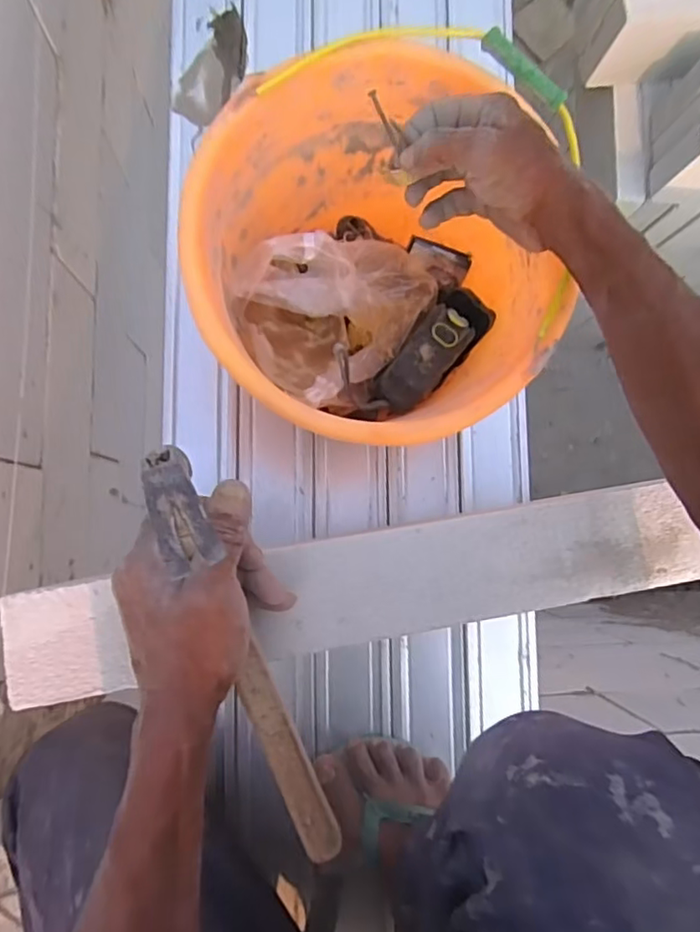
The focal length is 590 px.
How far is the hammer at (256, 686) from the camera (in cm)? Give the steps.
Edge pixels: (213, 496), (314, 863)
Actual size parallel to the image plane ≈ 23.8 cm
Apparent size = √((314 − 213)² + (863 − 496)²) = 381 px
Distance from the camera = focal length × actual size / apparent size = 590 × 23.8 / 381 = 36.9 cm
